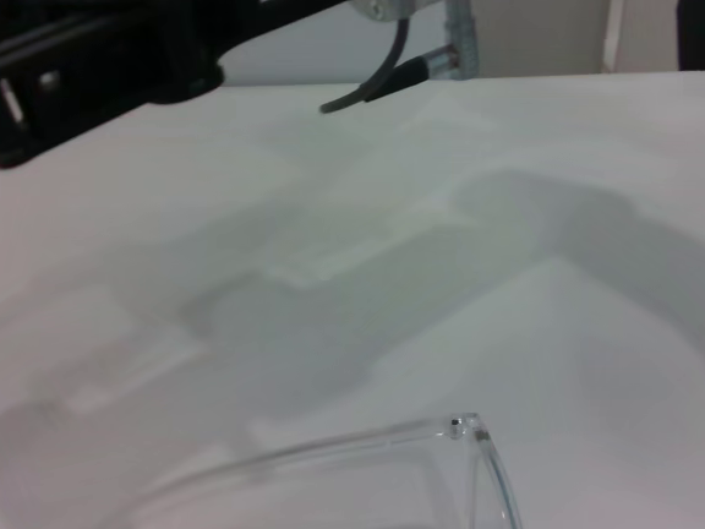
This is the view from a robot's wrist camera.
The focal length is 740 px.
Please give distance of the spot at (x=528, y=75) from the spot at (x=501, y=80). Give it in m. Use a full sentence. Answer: The segment joining the spot at (x=528, y=75) and the spot at (x=501, y=80) has a length of 1.075 m.
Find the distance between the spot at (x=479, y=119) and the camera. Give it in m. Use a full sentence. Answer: Looking through the camera, the spot at (x=479, y=119) is about 0.503 m away.
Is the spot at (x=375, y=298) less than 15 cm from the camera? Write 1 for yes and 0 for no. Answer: 0
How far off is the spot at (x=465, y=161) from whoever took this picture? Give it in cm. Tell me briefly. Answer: The spot at (x=465, y=161) sits 45.8 cm from the camera.
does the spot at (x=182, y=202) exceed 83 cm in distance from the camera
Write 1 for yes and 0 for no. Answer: 0
